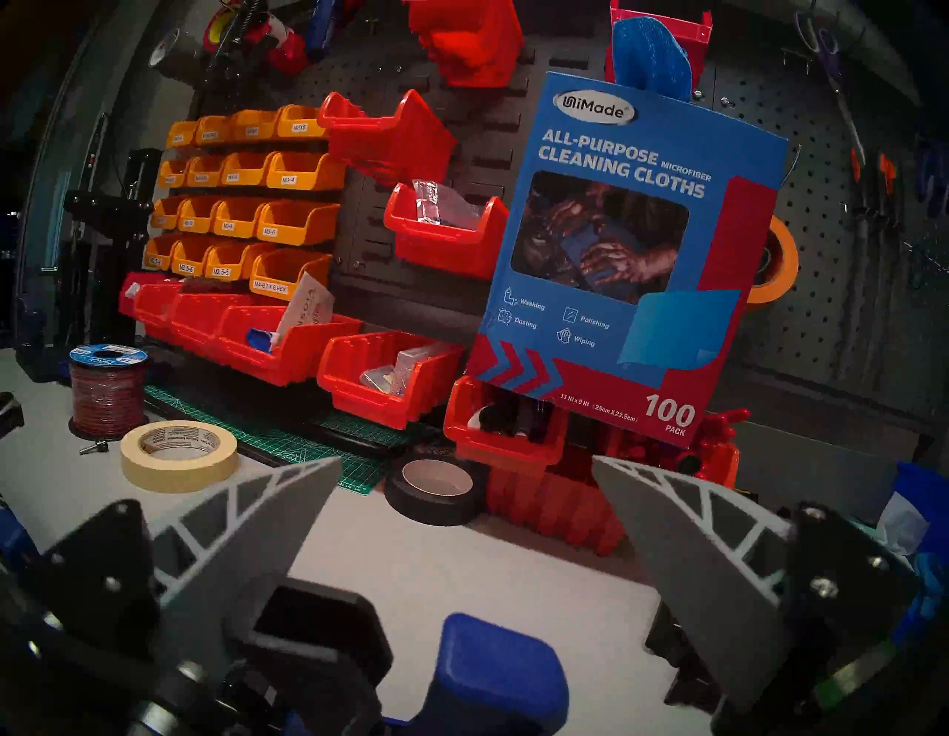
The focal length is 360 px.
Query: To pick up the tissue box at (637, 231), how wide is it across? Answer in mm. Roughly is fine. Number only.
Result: 176
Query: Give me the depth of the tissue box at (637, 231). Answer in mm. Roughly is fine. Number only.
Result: 237
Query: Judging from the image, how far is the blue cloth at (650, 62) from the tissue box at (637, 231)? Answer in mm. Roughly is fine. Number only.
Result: 137
